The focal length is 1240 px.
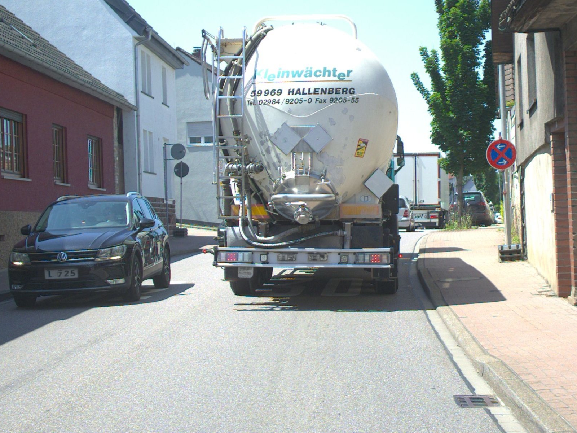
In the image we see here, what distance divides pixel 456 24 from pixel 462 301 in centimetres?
3016

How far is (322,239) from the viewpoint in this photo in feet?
51.8

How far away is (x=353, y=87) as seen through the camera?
51.3ft

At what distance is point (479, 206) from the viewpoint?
5464 cm

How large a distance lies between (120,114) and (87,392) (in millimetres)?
28521

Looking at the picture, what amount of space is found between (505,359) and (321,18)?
6.96 meters

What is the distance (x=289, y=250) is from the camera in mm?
15577

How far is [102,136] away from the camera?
116ft

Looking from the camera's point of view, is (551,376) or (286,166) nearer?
(551,376)

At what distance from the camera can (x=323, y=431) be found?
807 centimetres

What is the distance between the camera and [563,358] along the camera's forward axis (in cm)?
1015

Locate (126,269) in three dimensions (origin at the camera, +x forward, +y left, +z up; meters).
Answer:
(17.94, 2.36, -0.77)

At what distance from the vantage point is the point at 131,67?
41.7 metres

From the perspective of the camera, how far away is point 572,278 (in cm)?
1647

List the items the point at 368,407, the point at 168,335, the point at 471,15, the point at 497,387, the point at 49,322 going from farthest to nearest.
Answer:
the point at 471,15, the point at 49,322, the point at 168,335, the point at 497,387, the point at 368,407

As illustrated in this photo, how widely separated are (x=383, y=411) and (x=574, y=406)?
1.38 meters

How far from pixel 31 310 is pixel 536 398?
10.7 m

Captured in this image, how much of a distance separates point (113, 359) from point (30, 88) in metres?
17.4

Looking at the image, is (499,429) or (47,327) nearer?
(499,429)

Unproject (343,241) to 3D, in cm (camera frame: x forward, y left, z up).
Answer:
(1640, -74, -33)

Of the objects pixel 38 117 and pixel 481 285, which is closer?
pixel 481 285

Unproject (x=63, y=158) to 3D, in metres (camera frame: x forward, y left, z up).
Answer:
(30.46, 5.54, 1.40)

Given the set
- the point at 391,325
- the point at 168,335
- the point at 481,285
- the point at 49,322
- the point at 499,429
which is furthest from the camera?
the point at 481,285
